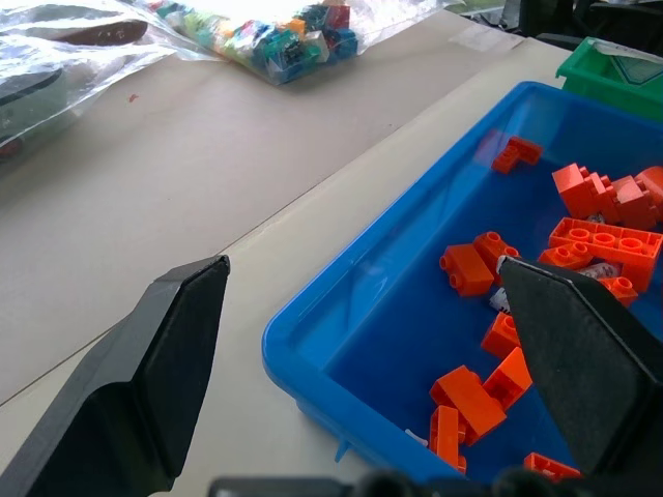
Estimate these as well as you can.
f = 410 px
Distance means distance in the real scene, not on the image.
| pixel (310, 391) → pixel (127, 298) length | 6 inches |
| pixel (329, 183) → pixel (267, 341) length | 7 inches |
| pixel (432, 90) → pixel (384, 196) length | 8 inches |
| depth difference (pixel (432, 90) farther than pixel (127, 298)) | 8 inches |
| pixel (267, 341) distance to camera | 6 inches |
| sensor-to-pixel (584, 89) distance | 13 inches |
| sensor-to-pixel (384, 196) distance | 12 inches |
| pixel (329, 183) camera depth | 13 inches |
